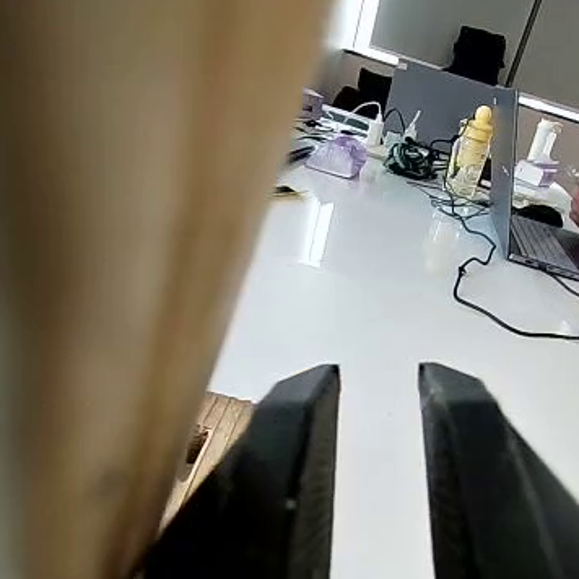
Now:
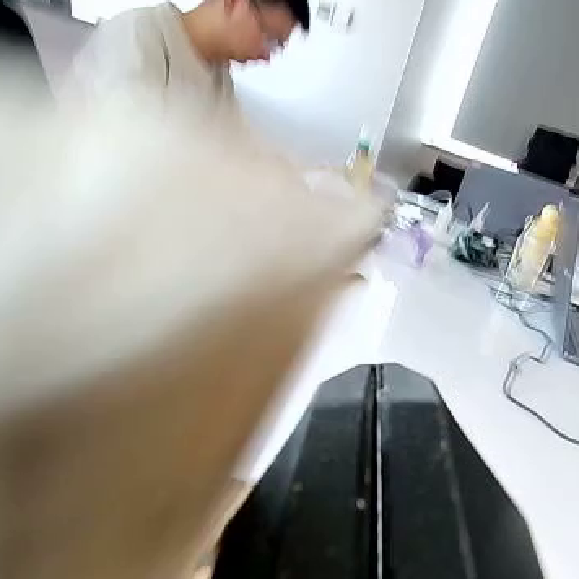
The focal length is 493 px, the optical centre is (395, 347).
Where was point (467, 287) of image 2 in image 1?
[406, 197]
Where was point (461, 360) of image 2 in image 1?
[407, 268]
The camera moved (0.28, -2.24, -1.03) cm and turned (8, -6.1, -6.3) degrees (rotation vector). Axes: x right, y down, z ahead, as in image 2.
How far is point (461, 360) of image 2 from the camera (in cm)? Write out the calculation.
Same point in image 1: (407, 268)
Lens distortion: small
Corrected for the turn = (407, 268) rotated by (-8, 6.1, 6.3) degrees = (464, 342)
Shift in y = 342 − 360 = -18 px
Pixels from centre = 342 − 347 = -5 px
Depth = (focal length × move down − pixels from centre × move ahead) / shift = (493 × (-2.24) − (-5) × (-1.03)) / (-18) = (-1104.32 − 5.15) / (-18) = -1109.47 / (-18) = 61.6 cm
